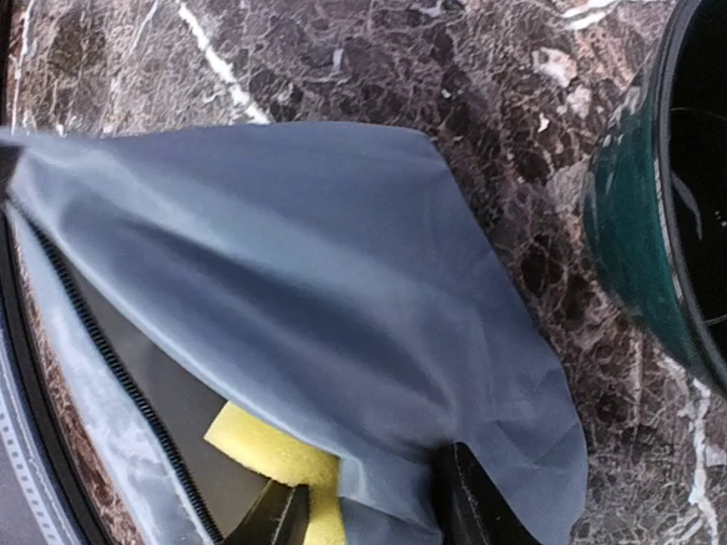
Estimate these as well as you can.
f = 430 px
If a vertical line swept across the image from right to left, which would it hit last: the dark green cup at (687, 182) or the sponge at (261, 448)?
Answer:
the sponge
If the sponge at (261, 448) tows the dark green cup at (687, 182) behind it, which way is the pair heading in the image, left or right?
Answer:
left
